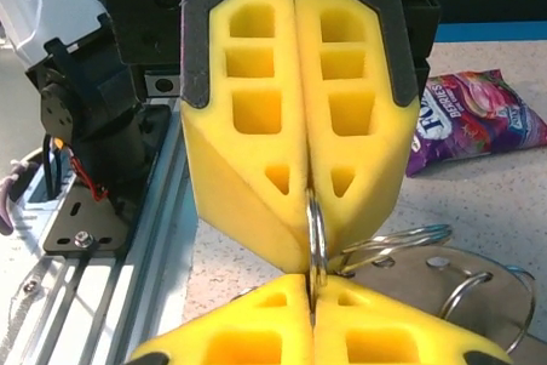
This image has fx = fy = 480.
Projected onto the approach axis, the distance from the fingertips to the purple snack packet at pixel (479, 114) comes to 37.1 centimeters.
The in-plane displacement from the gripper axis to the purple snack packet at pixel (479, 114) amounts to 17.3 centimeters right and 13.2 centimeters down.
